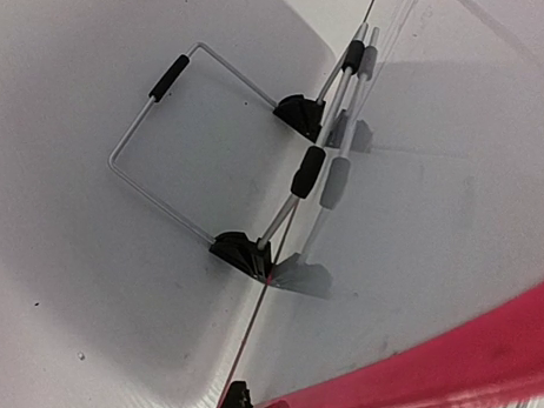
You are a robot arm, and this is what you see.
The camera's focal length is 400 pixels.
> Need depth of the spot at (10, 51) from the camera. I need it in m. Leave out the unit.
0.262
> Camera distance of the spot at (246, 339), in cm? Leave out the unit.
28.0
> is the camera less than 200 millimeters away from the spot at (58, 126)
no
